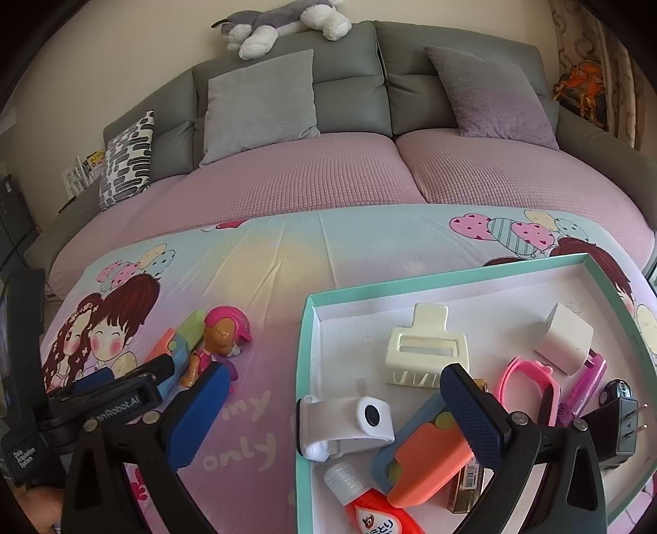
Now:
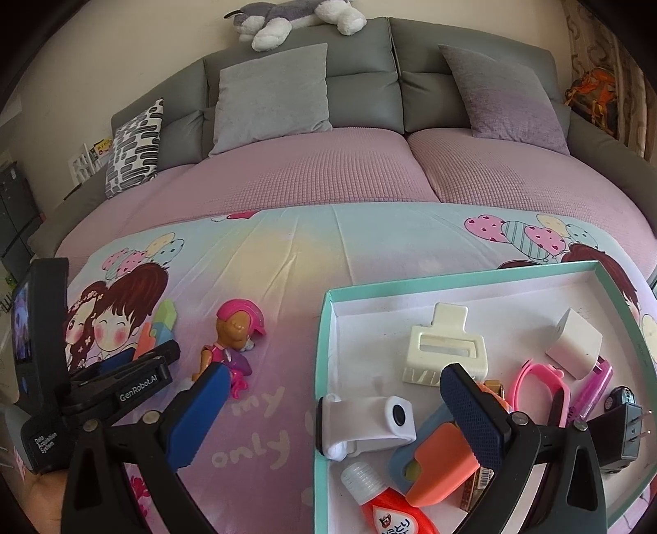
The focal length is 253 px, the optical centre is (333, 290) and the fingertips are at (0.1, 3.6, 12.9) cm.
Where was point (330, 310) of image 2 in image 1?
[312, 314]
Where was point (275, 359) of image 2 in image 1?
[262, 364]
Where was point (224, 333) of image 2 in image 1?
[210, 340]
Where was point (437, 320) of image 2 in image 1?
[417, 320]
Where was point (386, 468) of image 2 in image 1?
[369, 469]
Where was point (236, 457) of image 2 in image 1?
[226, 460]
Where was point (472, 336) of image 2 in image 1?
[453, 335]
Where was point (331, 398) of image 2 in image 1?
[309, 399]
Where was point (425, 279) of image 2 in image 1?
[406, 280]
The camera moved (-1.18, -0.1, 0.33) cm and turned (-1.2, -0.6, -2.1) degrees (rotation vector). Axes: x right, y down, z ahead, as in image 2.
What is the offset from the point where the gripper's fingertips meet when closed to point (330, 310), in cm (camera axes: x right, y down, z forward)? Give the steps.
Match in image 1: (312, 314)
Lens distortion: small
Corrected for the turn = (312, 314) rotated by (1.2, 0.6, 2.1) degrees = (314, 308)
Disparity in x = 314 - 330 = -16 px
Pixels from centre = 314 - 333 = -19 px
Depth = (focal length * move right - pixels from centre * move ahead) / disparity = (253 * (-1.18) - (-19) * 0.33) / (-16) = (-298.54 - (-6.27)) / (-16) = -292.27 / (-16) = 18.3 cm
Right of the camera = (x - centre x) * depth / focal length = (330 - 333) * 18.3 / 253 = -0.2 cm
Down from the camera = (y - centre y) * depth / focal length = (310 - 290) * 18.3 / 253 = 1.4 cm
From the fingertips = (right, down, depth) - fingertips = (-0.2, 1.4, 18.3) - (0.1, 3.6, 12.9) = (-0.3, -2.2, 5.4) cm
Would the fingertips close on that exact spot? no
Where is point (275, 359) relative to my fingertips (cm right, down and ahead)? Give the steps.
Match in image 1: (262, 364)
Lens distortion: too large to triangulate
Depth by eye ≈ 18.6 cm
Right of the camera ≈ -4.4 cm
Down from the camera ≈ 5.3 cm
From the fingertips = (right, down, depth) - fingertips = (-4.4, 5.3, 18.6) - (0.1, 3.6, 12.9) = (-4.5, 1.7, 5.7) cm
Would the fingertips close on that exact spot? no
